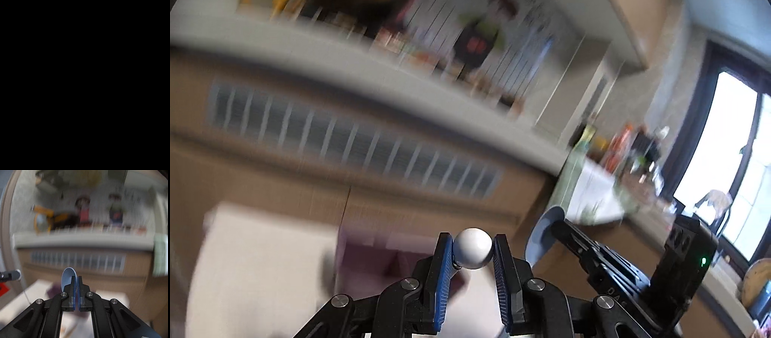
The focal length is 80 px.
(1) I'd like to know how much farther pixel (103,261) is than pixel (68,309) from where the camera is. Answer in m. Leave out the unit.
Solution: 0.292
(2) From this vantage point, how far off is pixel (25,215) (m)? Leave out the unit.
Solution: 0.553
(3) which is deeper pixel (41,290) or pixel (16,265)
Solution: pixel (16,265)
